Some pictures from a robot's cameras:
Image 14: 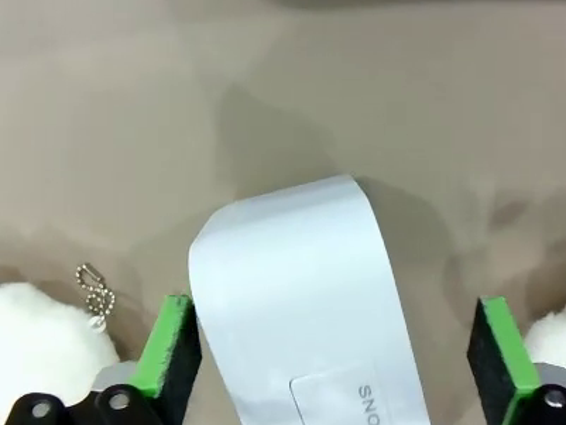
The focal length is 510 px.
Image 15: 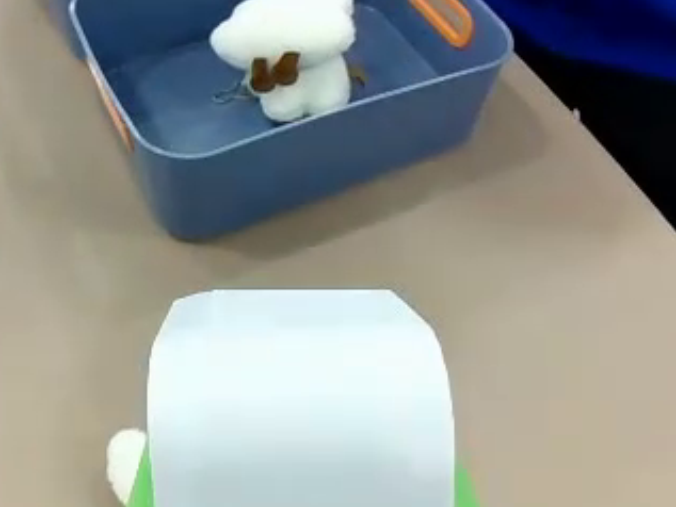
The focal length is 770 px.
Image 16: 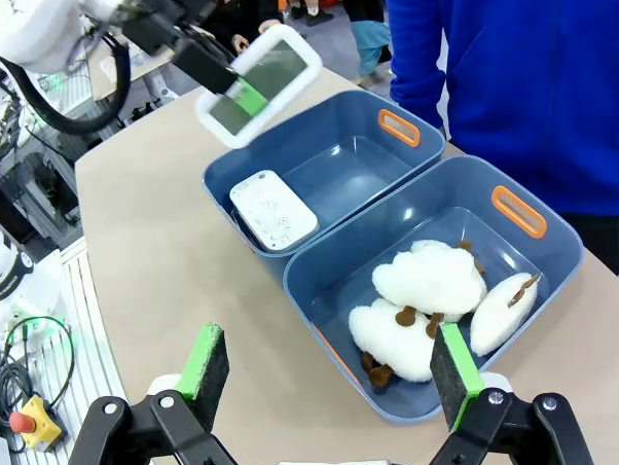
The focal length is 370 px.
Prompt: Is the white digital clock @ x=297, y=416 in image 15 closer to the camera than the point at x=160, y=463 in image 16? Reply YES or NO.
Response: YES

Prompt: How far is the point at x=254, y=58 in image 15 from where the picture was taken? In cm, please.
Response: 51.4cm

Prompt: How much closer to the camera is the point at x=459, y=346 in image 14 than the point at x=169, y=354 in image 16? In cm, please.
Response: 23.4cm

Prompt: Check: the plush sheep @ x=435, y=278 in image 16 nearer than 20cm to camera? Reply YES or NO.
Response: NO

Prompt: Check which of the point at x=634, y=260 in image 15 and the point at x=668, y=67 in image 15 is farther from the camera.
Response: the point at x=668, y=67 in image 15

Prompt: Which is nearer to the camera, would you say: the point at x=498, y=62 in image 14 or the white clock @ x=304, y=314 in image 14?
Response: the white clock @ x=304, y=314 in image 14

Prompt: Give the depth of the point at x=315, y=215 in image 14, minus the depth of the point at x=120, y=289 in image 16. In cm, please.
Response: -37.6cm

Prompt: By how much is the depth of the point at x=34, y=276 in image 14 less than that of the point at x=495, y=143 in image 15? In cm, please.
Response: 40.0cm

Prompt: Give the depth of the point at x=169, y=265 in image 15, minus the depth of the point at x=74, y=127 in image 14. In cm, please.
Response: 32.0cm

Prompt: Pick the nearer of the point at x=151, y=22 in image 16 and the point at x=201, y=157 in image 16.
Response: the point at x=151, y=22 in image 16

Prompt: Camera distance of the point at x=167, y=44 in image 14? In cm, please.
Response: 17.2cm

